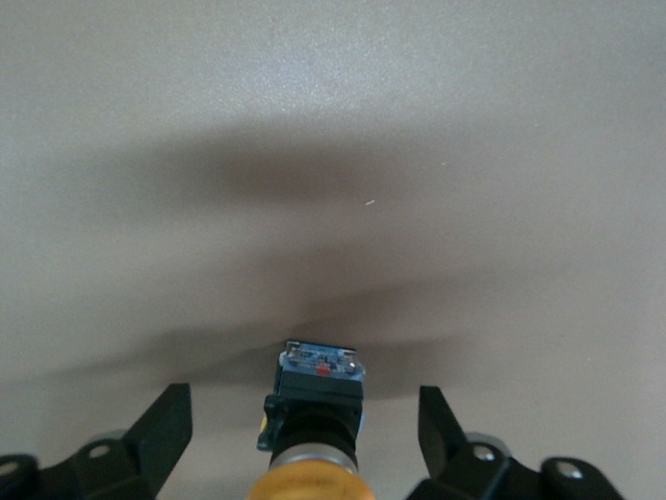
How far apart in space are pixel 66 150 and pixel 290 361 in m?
0.121

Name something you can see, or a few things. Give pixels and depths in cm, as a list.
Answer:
- yellow button [312,483]: 10.7 cm

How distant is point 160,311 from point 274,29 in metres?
0.124

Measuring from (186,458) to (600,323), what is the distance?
21.1cm

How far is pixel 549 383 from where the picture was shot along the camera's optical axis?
0.197 m

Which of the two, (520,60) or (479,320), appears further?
(479,320)

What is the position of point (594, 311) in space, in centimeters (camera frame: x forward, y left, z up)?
(18.7, -12.2, -2.8)

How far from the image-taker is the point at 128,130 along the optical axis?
154 mm

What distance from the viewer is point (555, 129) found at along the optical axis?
0.535 feet

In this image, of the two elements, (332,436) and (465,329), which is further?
(465,329)

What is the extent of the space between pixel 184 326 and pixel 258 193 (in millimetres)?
69

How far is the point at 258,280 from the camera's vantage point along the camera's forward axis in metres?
0.174

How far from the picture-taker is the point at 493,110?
0.524 feet

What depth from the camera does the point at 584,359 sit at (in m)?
0.194

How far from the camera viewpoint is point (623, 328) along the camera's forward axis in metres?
0.191

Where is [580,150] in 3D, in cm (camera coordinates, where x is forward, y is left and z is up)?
(16.6, -10.2, 4.2)

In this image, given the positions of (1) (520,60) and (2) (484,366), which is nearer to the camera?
(1) (520,60)

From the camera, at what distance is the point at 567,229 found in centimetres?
17.5
